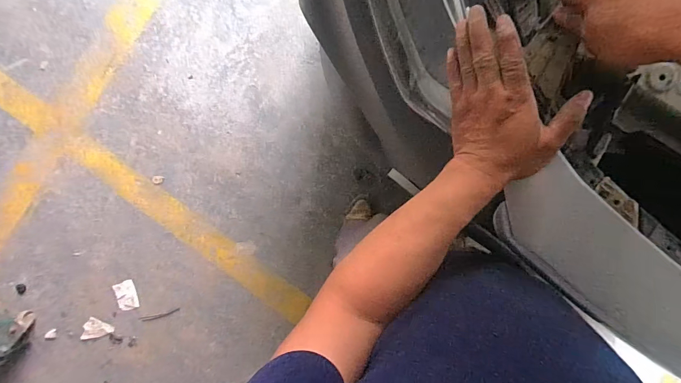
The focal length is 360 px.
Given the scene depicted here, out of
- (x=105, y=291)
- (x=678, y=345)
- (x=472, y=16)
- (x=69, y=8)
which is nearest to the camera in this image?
(x=472, y=16)

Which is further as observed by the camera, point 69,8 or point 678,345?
point 69,8

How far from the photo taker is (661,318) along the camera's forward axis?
1.604ft

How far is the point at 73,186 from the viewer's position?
1344 millimetres

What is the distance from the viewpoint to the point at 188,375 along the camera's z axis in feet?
4.683

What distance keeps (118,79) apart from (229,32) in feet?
1.401

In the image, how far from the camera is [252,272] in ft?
4.442

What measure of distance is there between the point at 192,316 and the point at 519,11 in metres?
1.434

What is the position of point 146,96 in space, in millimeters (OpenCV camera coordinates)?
(-699, -343, 1289)

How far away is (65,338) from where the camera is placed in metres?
1.365

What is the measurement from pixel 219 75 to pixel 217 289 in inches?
31.46

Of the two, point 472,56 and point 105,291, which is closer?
point 472,56

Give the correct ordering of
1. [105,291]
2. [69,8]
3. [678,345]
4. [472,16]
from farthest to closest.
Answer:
1. [105,291]
2. [69,8]
3. [678,345]
4. [472,16]

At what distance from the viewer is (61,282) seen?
1388 mm

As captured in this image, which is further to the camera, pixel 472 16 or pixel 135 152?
pixel 135 152

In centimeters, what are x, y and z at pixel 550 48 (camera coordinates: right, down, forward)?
(21.5, -14.7, 36.7)

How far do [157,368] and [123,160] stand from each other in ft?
2.711

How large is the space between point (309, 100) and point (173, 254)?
31.26 inches

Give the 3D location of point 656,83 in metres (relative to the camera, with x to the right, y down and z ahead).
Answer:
(0.349, -0.119, 0.395)

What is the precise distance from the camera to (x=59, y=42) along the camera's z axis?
1254 mm

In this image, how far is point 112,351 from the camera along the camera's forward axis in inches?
55.10

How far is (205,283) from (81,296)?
497 mm

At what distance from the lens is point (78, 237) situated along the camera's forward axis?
137.4 cm
